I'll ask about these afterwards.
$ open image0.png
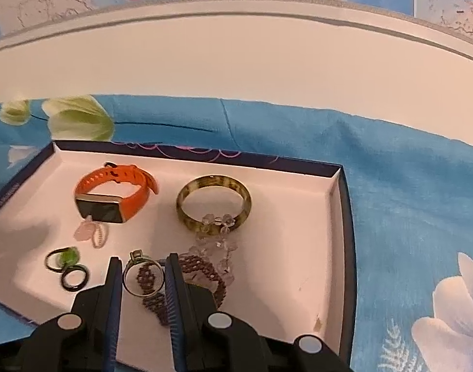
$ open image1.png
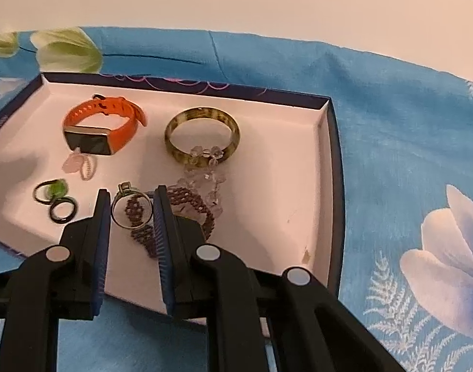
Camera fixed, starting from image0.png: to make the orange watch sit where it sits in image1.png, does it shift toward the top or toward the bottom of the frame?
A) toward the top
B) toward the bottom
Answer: A
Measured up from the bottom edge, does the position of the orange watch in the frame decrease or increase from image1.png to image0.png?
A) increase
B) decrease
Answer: B
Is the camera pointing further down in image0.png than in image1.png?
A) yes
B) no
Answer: B
